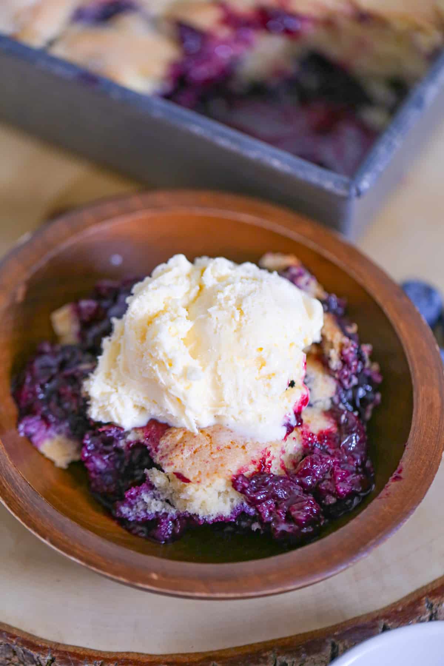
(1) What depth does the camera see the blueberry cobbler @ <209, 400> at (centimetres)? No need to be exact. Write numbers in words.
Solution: thirty-three centimetres
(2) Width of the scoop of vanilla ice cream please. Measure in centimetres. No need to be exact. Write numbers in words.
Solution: eight centimetres
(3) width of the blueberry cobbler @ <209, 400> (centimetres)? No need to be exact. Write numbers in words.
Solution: eleven centimetres
